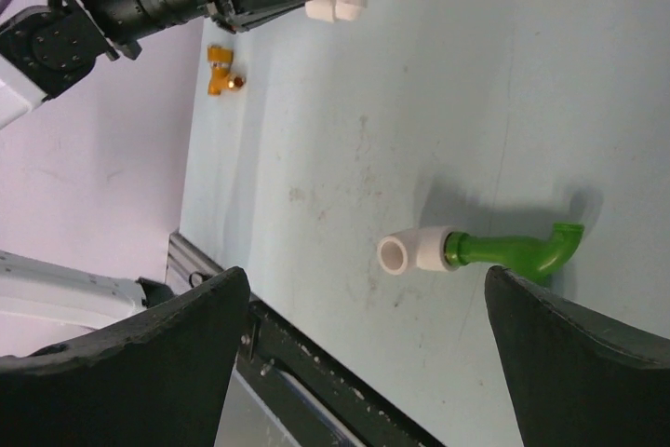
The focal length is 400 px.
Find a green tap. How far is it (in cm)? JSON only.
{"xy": [535, 256], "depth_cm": 27.0}
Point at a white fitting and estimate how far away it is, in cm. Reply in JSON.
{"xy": [411, 247], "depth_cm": 32.4}
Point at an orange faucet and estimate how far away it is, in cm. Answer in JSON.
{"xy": [225, 79], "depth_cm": 63.3}
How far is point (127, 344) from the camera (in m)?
0.078
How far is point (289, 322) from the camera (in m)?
0.527
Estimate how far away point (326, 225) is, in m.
0.474
